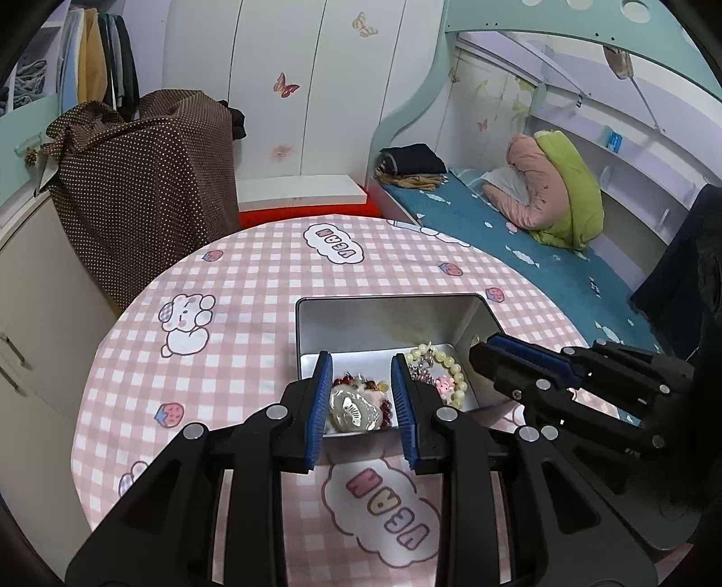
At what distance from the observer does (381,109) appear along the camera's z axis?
4.054ft

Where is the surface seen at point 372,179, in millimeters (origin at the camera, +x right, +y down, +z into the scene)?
(56, -610, 1432)

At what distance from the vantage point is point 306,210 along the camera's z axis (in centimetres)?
117.9

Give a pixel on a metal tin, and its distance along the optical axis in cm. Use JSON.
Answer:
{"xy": [388, 304], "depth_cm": 19.6}

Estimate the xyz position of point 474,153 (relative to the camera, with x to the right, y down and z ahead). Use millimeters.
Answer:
(738, -899, 1550)

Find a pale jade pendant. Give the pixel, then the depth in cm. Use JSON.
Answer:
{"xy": [354, 409], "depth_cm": 18.0}

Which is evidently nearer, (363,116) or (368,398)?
(368,398)

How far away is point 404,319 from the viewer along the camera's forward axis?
0.211 meters

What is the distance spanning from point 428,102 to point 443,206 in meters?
0.648

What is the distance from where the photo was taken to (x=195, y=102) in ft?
1.850

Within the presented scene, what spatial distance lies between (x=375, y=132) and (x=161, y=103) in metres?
1.072

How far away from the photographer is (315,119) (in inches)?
46.55

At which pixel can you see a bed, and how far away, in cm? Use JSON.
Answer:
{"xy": [519, 253], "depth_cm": 101.6}

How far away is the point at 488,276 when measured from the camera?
1.150 ft

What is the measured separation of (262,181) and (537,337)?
1.357m

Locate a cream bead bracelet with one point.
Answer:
[447,366]

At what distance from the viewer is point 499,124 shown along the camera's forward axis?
1439 millimetres

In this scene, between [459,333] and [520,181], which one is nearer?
[459,333]

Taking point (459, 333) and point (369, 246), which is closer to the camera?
point (459, 333)

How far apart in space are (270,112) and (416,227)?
113.9 cm

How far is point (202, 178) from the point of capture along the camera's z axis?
2.072ft
